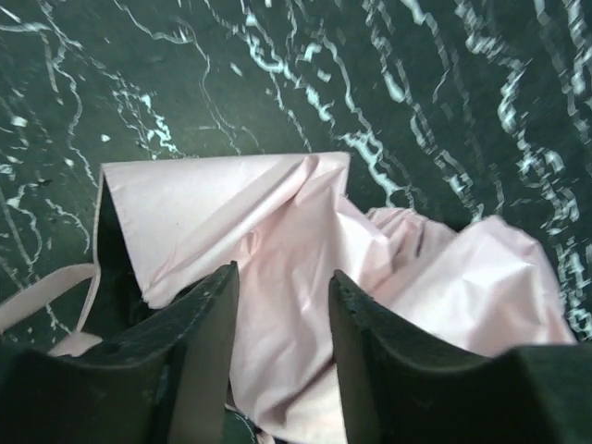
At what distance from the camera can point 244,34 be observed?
290 millimetres

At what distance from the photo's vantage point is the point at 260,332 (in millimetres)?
211

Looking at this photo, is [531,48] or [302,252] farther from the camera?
[531,48]

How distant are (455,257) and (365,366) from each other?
135 millimetres

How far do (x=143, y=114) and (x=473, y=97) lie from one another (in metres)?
0.284

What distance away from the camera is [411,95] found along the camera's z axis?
0.342 metres

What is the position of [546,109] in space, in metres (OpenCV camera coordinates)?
(0.248, -0.112, 0.399)

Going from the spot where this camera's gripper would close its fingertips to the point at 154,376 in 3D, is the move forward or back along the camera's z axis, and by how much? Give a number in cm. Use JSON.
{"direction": "back", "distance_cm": 9.0}

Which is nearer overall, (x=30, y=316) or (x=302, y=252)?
(x=302, y=252)

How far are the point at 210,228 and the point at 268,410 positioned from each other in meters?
0.097

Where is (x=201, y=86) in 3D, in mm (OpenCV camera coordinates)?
(-66, -95, 278)

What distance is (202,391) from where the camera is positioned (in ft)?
0.297

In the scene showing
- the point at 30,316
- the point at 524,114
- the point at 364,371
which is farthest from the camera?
the point at 524,114

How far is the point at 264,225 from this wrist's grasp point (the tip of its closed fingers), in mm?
86

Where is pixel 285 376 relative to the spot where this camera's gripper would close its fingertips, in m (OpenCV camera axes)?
(0.000, 0.058, 0.049)

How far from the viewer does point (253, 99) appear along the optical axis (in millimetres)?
292

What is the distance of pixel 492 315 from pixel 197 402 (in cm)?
16.2

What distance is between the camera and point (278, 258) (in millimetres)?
226

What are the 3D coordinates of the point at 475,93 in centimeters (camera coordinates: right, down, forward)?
(16.4, -11.7, 36.7)

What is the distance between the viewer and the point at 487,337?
0.197 meters

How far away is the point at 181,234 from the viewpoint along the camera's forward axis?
0.707 feet

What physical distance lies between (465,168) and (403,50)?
11.7cm

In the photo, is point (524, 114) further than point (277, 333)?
Yes

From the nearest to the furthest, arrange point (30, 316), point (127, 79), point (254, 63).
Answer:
point (30, 316) < point (127, 79) < point (254, 63)

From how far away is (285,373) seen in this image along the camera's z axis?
0.198 m

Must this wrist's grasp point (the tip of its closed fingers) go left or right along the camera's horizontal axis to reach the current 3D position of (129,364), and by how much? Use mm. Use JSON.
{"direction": "left", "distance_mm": 18}
